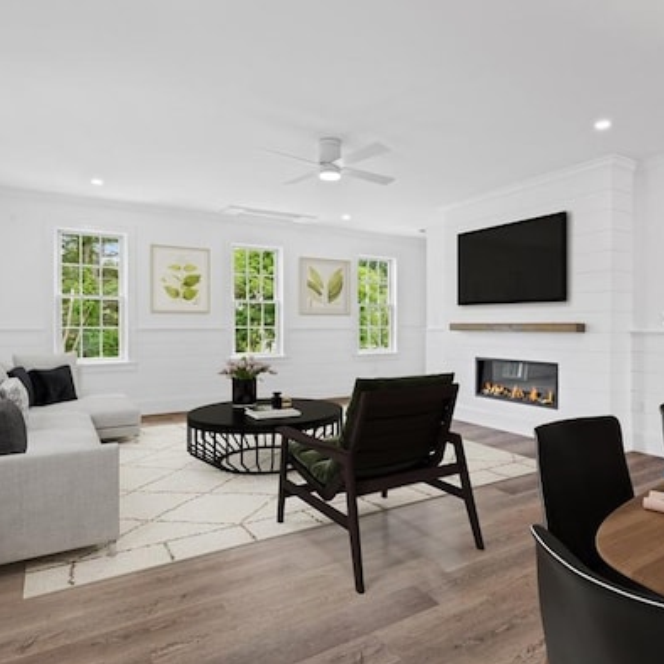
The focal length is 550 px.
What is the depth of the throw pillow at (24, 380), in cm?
486.1
